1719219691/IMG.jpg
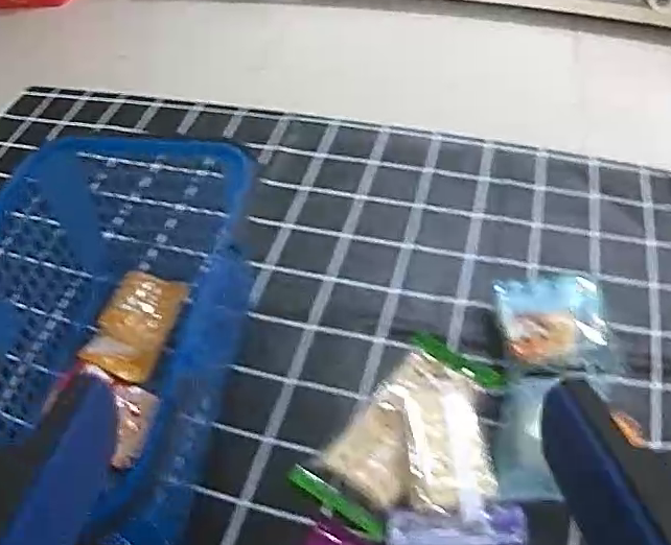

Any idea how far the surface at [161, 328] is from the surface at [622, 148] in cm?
108.8

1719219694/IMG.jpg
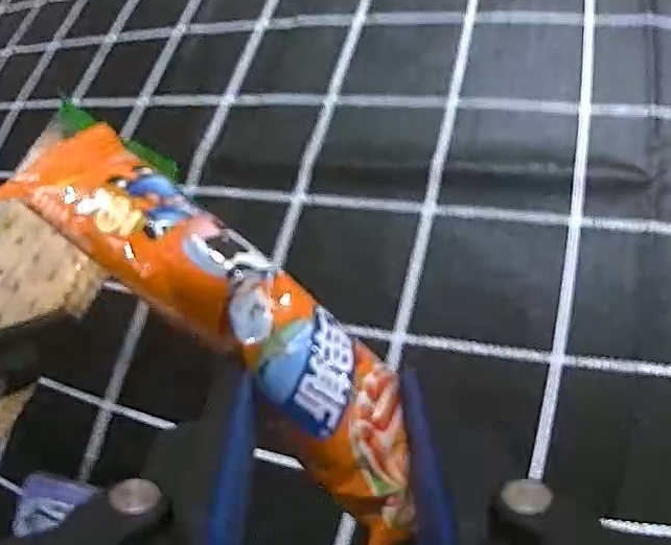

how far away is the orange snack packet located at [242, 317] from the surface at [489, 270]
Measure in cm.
11.2

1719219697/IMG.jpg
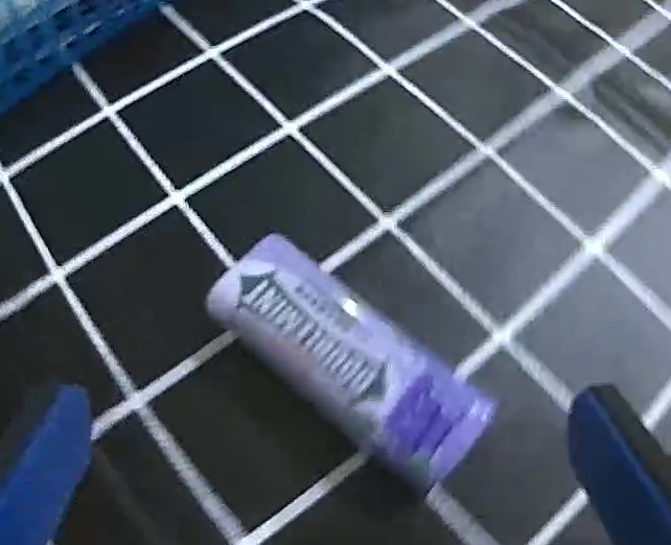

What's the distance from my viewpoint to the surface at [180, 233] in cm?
19.7

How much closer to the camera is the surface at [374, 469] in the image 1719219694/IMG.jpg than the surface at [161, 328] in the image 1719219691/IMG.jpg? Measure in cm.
34.7

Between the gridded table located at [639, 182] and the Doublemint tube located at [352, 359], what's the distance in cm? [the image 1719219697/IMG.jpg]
13.0

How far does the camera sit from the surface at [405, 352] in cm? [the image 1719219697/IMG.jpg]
15.7

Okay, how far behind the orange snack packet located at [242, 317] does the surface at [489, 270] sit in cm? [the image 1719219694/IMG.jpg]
9.1

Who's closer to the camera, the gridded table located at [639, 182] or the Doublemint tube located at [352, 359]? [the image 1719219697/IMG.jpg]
Doublemint tube

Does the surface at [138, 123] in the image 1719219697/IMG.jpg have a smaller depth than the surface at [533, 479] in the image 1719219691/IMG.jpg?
yes

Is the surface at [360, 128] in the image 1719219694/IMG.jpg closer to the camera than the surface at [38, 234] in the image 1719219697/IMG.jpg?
no

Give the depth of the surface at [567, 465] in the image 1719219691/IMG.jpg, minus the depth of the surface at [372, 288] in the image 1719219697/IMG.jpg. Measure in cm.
-8.8

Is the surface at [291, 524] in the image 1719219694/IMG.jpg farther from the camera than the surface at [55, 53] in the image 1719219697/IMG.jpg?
no

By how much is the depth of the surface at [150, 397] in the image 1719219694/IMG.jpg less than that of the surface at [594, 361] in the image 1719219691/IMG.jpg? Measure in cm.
16.4

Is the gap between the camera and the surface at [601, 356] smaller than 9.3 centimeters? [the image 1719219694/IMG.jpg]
no

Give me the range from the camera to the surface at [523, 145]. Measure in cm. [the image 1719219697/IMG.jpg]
21.6

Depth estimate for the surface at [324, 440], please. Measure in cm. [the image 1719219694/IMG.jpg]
11.0

